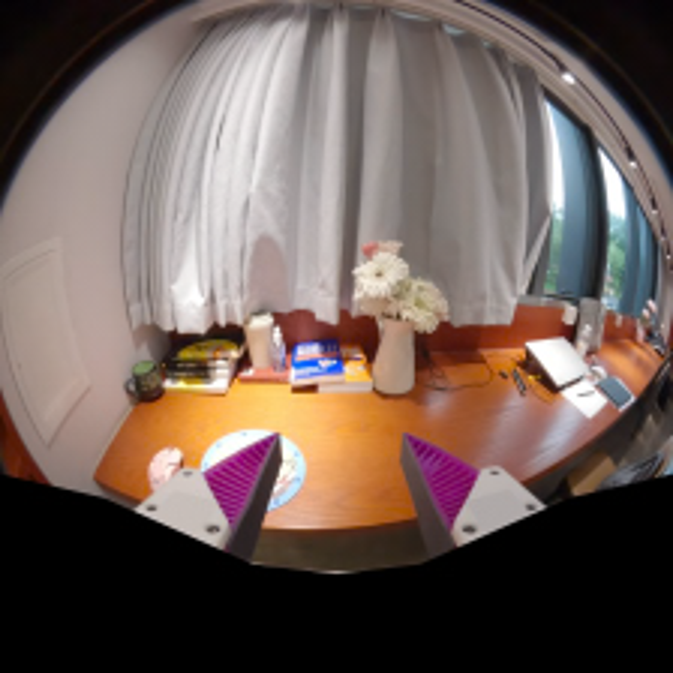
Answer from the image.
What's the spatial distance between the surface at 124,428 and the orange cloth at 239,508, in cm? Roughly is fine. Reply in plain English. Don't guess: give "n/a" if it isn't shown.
n/a
At which pixel can you see the curved wooden desk, and how far away, in cm? Don't guess: give "n/a" if it isn't shown.
356,431, 57 cm
